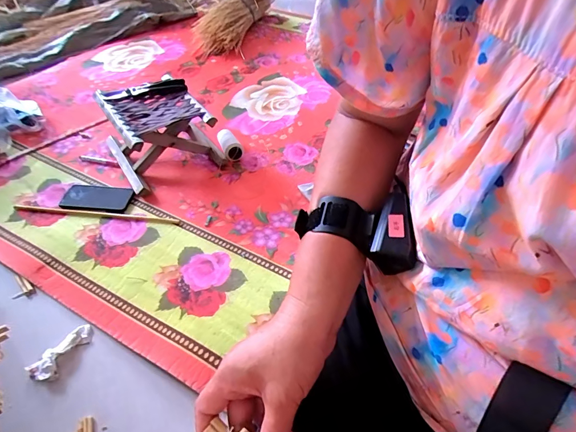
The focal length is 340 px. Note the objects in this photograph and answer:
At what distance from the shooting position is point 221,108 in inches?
45.98

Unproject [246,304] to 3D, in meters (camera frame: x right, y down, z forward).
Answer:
(-0.081, 0.174, 0.672)

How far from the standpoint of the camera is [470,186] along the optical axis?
18.3 centimetres

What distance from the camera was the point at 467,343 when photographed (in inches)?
9.79

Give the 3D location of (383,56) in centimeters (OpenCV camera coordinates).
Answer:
(6.2, -10.3, 22.1)

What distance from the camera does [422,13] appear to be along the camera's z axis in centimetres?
19.2

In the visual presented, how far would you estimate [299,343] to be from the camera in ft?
0.81

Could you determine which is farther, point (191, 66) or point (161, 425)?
point (191, 66)

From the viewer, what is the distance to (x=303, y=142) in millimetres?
1056

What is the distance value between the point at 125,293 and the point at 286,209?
1.313 ft

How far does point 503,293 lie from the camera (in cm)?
21.1

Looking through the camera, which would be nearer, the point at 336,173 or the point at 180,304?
the point at 336,173

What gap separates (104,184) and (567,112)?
95.2 centimetres

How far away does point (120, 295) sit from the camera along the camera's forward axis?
67.6cm

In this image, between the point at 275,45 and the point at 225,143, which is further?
the point at 275,45

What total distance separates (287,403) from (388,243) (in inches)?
5.60

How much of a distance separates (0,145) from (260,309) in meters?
0.87

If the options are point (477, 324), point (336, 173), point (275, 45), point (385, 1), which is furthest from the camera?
point (275, 45)

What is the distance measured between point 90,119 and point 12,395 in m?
0.80

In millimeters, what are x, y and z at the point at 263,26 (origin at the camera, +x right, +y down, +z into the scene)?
(-116, -906, 1635)

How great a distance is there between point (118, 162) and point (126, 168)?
3.9 cm

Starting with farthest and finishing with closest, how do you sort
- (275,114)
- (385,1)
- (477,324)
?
(275,114)
(477,324)
(385,1)

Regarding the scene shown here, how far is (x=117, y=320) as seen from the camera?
2.103ft
